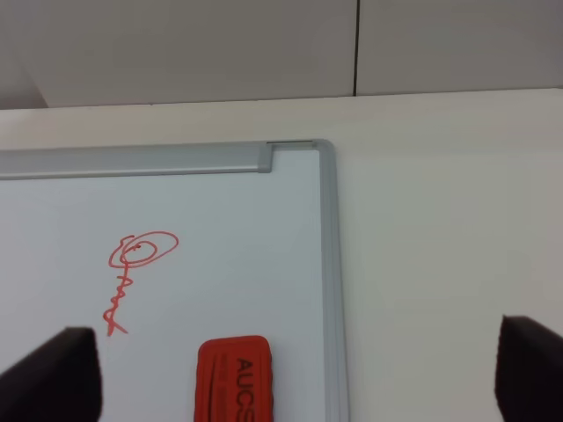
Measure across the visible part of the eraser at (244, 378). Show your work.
Real span ≈ 5.6 cm
Opposite edges: (196, 378), (272, 378)
Span in pixels = 272 - 196 = 76 px
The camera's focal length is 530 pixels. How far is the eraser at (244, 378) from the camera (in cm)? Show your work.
Depth = focal length × real span / span in pixels = 530 × 5.6 / 76 = 39.1 cm
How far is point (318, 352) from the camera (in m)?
0.43
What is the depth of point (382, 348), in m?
0.43
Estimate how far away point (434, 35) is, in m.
0.61
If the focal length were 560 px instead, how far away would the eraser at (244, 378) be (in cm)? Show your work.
Depth = focal length × real span / span in pixels = 560 × 5.6 / 76 = 41.3 cm
